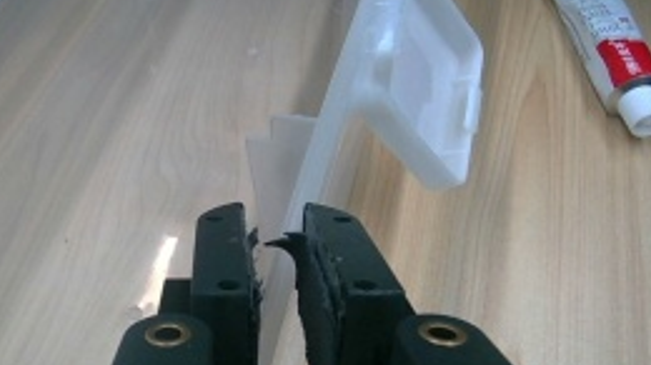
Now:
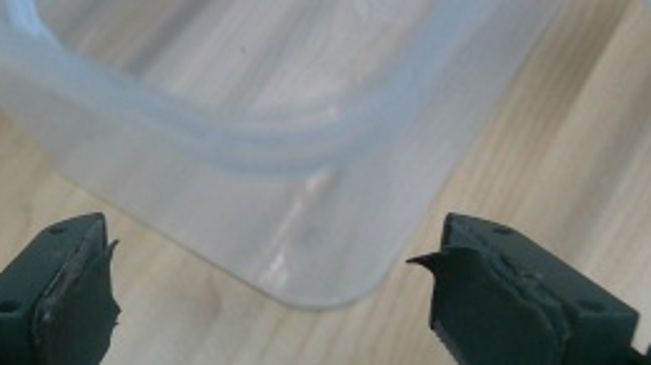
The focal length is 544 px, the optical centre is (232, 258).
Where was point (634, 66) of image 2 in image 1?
[427, 197]
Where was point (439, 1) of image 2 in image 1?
[243, 154]
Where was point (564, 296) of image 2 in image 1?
on the gripper
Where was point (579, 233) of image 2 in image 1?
out of view
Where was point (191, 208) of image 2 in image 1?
out of view
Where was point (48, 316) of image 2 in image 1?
on the gripper
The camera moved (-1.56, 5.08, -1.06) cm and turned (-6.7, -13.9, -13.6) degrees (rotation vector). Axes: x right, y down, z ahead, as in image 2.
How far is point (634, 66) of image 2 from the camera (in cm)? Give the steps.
Same point in image 1: (427, 197)
Lens distortion: small
With the camera's turn undone = (427, 197) rotated by (6.7, 13.9, 13.6) degrees = (617, 192)
Shift in y = 192 - 66 = 126 px
Pixels from centre = 192 - 258 = -66 px
Depth = (focal length * move down - pixels from centre * move ahead) / shift = (544 * 5.08 - (-66) * (-1.06)) / 126 = (2763.52 - 69.96) / 126 = 2693.56 / 126 = 21.4 cm
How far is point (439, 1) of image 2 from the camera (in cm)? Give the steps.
Same point in image 1: (243, 154)
Lens distortion: small
With the camera's turn undone = (243, 154) rotated by (6.7, 13.9, 13.6) degrees = (414, 103)
Shift in y = 103 - 1 = 102 px
Pixels from centre = 103 - 258 = -155 px
Depth = (focal length * move down - pixels from centre * move ahead) / shift = (544 * 5.08 - (-155) * (-1.06)) / 102 = (2763.52 - 164.3) / 102 = 2599.22 / 102 = 25.5 cm
